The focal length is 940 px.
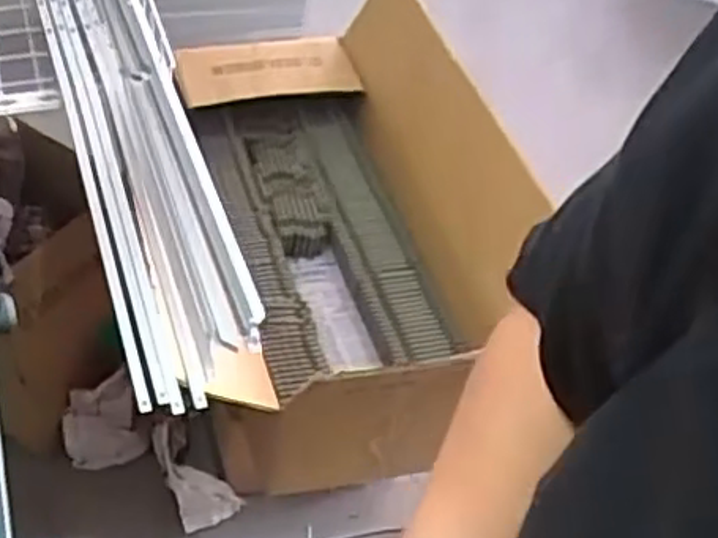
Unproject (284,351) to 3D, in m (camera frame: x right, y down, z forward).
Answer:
(-0.083, 0.090, 1.028)

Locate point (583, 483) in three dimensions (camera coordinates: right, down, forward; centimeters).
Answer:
(7.0, 6.9, 31.7)

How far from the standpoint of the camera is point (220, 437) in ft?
3.85

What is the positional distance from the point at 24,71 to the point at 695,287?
777 millimetres

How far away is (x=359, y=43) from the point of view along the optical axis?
1217 mm

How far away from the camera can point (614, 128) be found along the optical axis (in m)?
2.14

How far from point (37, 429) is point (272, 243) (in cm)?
39.6

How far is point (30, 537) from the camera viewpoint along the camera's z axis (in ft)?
3.67

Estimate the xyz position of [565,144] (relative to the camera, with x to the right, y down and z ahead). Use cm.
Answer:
(41.5, -25.5, 207.3)

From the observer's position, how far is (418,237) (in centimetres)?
137.4

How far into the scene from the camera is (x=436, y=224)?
1371 millimetres

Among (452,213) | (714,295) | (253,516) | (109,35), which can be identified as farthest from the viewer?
(452,213)

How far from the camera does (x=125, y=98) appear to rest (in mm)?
897

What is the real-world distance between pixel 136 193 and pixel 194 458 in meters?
0.46

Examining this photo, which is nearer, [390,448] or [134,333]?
[134,333]

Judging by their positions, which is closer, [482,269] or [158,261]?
[158,261]

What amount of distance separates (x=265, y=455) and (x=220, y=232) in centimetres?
45.3

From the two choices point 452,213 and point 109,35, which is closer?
point 109,35

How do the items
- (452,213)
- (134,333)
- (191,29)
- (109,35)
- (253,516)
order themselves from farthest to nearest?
(191,29), (452,213), (253,516), (109,35), (134,333)

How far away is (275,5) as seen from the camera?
1.81 meters

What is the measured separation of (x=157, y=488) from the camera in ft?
3.98

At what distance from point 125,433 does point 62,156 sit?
39.2cm

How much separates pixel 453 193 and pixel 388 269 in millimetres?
232
